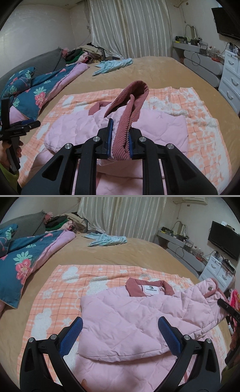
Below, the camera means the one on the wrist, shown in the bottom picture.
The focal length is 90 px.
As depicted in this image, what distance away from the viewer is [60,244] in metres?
0.655

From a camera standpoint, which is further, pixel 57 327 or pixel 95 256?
pixel 95 256

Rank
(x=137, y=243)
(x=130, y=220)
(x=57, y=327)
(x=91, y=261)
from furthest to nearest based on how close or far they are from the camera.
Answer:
(x=130, y=220)
(x=137, y=243)
(x=91, y=261)
(x=57, y=327)

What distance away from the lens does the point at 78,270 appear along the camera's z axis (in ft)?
1.481

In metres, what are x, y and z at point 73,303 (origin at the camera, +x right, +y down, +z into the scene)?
(-0.171, 0.042, 0.310)

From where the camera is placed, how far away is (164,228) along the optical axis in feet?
6.750

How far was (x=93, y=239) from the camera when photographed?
957 mm

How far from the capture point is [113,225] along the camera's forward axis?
1.961 m

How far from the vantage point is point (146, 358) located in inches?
7.43

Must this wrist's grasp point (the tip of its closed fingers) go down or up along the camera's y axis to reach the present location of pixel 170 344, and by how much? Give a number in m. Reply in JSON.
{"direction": "down", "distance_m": 0.019}

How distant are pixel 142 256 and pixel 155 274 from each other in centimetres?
31.2

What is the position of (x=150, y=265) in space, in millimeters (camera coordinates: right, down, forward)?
(224, -195, 633)

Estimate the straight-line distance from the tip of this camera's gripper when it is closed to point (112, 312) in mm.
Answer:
108

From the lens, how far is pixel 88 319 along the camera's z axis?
0.216 m

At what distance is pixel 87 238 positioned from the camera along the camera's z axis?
1.000 m

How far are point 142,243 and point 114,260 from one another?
2.652ft

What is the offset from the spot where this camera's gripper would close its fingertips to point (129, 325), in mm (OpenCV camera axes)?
(23, 46, 82)

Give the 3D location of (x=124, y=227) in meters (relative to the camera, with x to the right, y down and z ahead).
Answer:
(0.120, -1.746, 2.022)

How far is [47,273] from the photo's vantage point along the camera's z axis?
0.409m

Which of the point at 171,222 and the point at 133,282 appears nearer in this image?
the point at 133,282

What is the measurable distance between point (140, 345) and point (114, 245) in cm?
90.0

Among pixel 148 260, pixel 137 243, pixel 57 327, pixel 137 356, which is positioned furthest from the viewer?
pixel 137 243

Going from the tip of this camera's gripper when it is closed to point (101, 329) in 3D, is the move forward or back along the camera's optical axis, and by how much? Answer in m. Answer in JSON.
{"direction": "forward", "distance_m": 0.071}

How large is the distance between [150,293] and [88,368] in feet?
1.152

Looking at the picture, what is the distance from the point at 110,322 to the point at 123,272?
336mm

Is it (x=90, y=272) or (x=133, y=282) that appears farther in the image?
(x=90, y=272)

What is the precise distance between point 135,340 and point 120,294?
0.634ft
